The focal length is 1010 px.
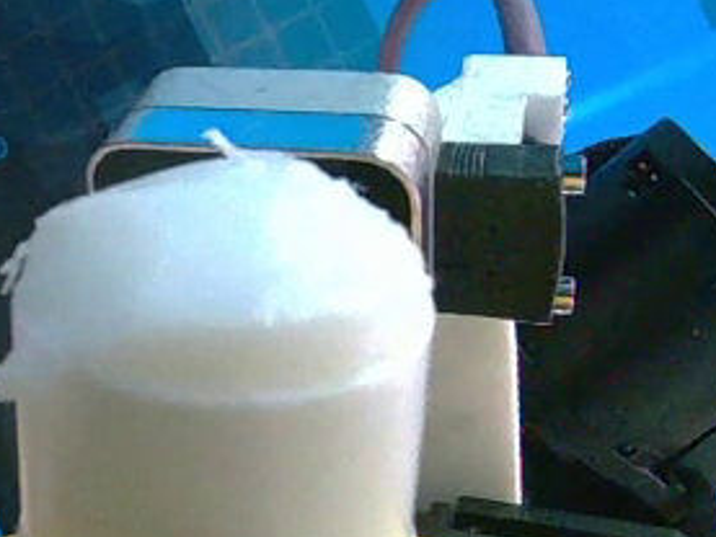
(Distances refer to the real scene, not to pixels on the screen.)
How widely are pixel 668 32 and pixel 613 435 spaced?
532 millimetres

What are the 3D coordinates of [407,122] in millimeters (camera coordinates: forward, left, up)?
(132, -6, 19)

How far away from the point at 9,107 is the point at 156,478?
68.8cm

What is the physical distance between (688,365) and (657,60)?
525mm

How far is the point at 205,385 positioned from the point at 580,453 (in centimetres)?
17.2

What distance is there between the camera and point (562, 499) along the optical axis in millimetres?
220

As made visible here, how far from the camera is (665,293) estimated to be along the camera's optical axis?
0.20m

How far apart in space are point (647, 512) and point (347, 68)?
502mm

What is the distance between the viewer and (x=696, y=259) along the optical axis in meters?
0.20

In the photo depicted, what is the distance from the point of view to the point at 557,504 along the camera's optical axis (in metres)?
0.22

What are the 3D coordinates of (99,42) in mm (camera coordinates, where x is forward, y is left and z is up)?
(680, 180, 158)

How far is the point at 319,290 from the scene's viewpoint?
0.06 meters

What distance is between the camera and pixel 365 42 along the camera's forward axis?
685 millimetres

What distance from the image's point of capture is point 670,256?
8.08 inches

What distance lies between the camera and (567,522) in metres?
0.17

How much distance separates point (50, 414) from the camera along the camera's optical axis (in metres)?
0.06

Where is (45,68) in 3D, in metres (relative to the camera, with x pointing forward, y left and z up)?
(0.682, 0.221, 0.141)
